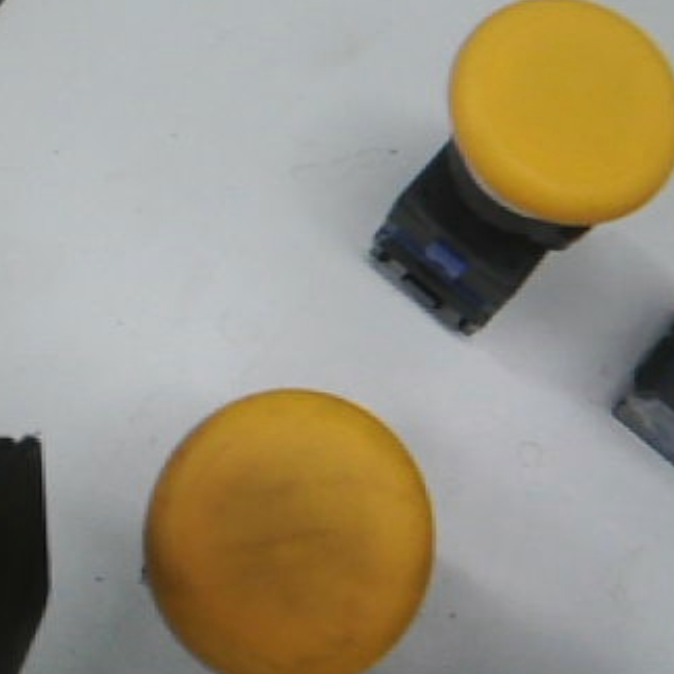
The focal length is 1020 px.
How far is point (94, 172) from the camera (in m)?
0.22
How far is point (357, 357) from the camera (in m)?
0.22
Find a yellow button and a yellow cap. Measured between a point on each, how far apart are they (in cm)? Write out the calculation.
Yellow button: at (289, 516), depth ~ 13.3 cm
Yellow cap: at (562, 92), depth ~ 15.7 cm
Offset across the image ~ 7.1 cm
Depth offset = 15.7 - 13.3 = 2.4 cm
Straight-line distance = sqrt(offset across the image**2 + depth offset**2) = sqrt(7.1**2 + 2.4**2) = 7.5 cm
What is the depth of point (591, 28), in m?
0.16
